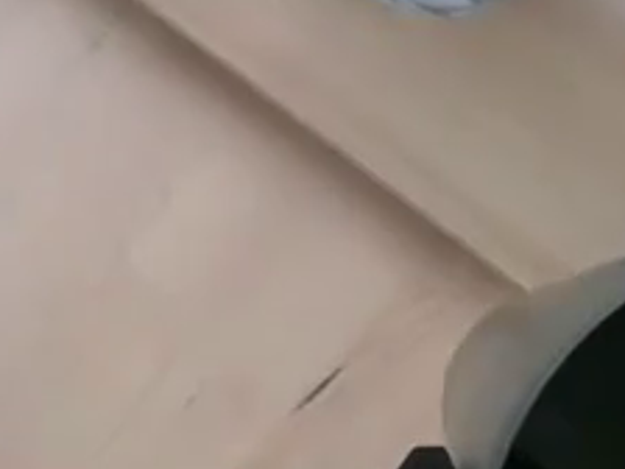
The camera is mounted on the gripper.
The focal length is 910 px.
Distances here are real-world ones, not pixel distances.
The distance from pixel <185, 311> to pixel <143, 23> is 12 cm.
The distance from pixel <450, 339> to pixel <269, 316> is 8 cm.
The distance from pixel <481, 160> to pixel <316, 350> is 10 cm.
